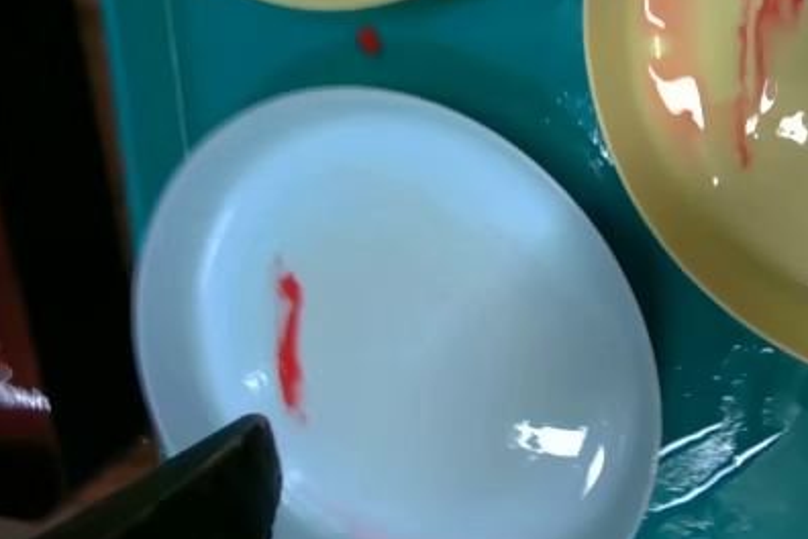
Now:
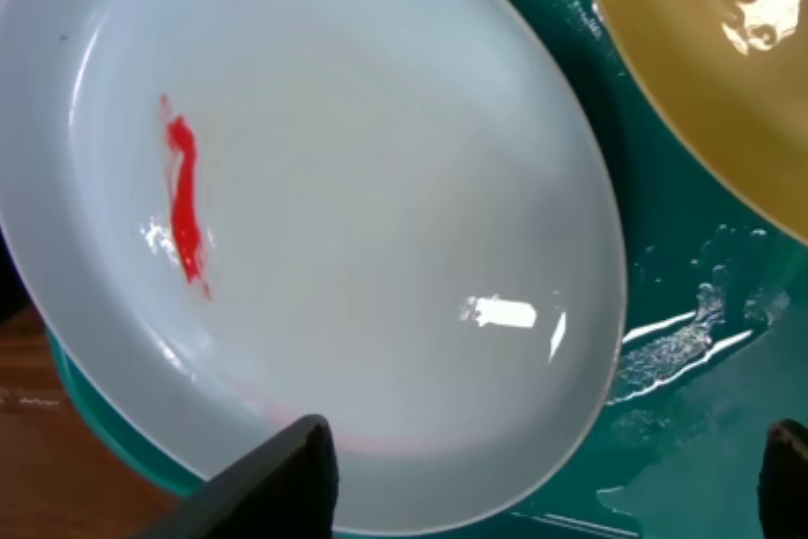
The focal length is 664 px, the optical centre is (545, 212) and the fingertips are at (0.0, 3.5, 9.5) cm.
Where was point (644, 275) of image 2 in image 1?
[676, 391]
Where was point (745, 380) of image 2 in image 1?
[771, 482]
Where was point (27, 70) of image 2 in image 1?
[178, 243]
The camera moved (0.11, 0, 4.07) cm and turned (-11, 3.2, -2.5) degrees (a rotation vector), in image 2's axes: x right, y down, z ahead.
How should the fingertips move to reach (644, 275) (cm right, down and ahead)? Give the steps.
Match in image 1: (676, 391)
Lens distortion: small
Corrected for the turn = (676, 391) rotated by (11, -3.2, 2.5) degrees = (629, 263)
Shift in x = 629 - 644 = -15 px
Pixels from centre = 629 - 545 = 84 px
Depth = (focal length · move right - pixels from centre · move ahead) / shift = (664 · 0.11 - 84 · 4.07) / (-15) = (73.04 - 341.88) / (-15) = -268.84 / (-15) = 17.9 cm
Right of the camera = (x - centre x) · depth / focal length = (644 - 545) · 17.9 / 664 = 2.7 cm
Down from the camera = (y - centre y) · depth / focal length = (275 - 212) · 17.9 / 664 = 1.7 cm
From the fingertips = (right, down, depth) - fingertips = (2.7, 1.7, 17.9) - (0.0, 3.5, 9.5) = (2.7, -1.8, 8.4) cm
If I closed now, would that point be between the fingertips? no
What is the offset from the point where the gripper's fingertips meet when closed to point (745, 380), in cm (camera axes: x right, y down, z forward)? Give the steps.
Match in image 1: (771, 482)
Lens distortion: small
Corrected for the turn = (771, 482) rotated by (11, -3.2, 2.5) degrees = (710, 347)
Shift in x = 710 - 745 = -35 px
Pixels from centre = 710 - 545 = 165 px
Depth = (focal length · move right - pixels from centre · move ahead) / shift = (664 · 0.11 - 165 · 4.07) / (-35) = (73.04 - 671.55) / (-35) = -598.51 / (-35) = 17.1 cm
Right of the camera = (x - centre x) · depth / focal length = (745 - 545) · 17.1 / 664 = 5.2 cm
Down from the camera = (y - centre y) · depth / focal length = (380 - 212) · 17.1 / 664 = 4.3 cm
From the fingertips = (right, down, depth) - fingertips = (5.2, 4.3, 17.1) - (0.0, 3.5, 9.5) = (5.2, 0.8, 7.6) cm
If I closed now, would that point be between the fingertips? no
